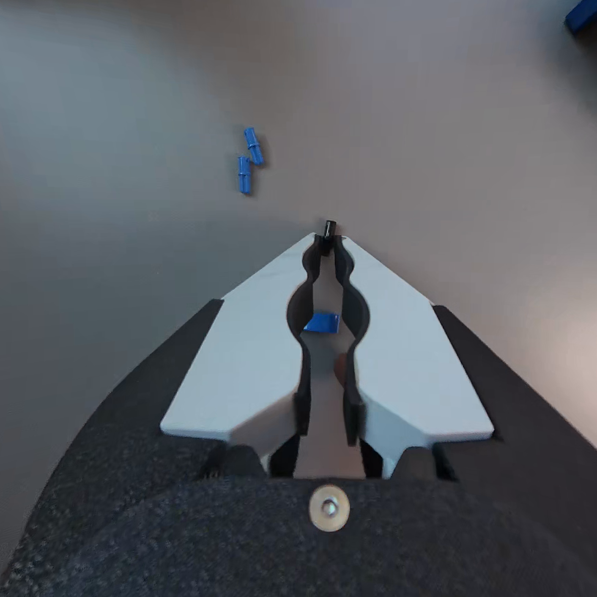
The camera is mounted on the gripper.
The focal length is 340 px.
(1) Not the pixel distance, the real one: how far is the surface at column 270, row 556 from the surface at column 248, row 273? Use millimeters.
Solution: Straight line: 119 millimeters.
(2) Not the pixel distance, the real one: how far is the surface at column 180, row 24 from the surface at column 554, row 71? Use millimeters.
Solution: Straight line: 171 millimeters.
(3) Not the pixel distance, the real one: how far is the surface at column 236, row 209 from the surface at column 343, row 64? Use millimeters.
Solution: Straight line: 82 millimeters.
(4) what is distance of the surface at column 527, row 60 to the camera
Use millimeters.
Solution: That's 137 millimeters.
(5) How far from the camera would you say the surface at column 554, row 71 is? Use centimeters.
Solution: Roughly 13.6 centimeters.
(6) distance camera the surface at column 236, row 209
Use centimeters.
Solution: The camera is 15.4 centimeters from the surface at column 236, row 209.
